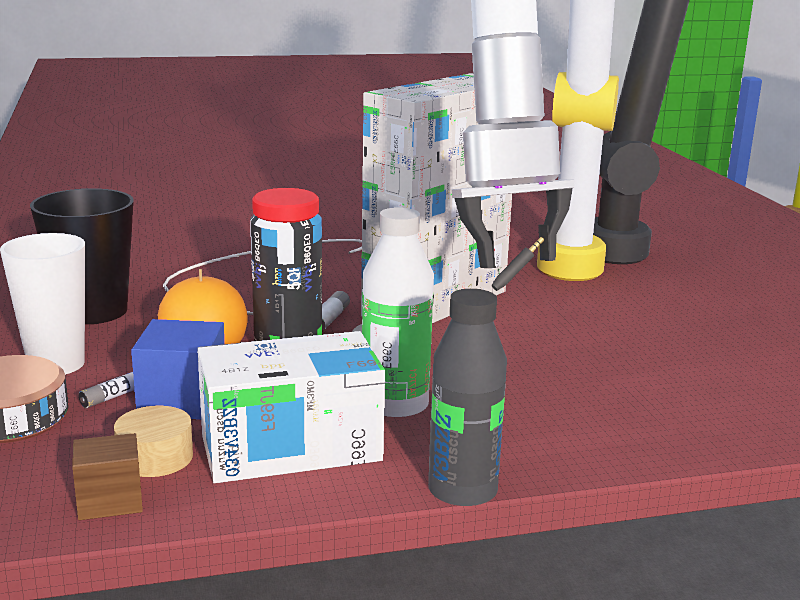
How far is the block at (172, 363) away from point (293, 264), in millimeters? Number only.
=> 140
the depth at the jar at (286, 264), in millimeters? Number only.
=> 844
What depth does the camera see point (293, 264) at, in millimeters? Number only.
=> 845
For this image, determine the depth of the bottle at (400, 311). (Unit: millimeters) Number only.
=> 759
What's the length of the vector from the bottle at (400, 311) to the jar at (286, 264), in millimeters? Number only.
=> 133
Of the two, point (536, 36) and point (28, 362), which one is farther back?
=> point (28, 362)
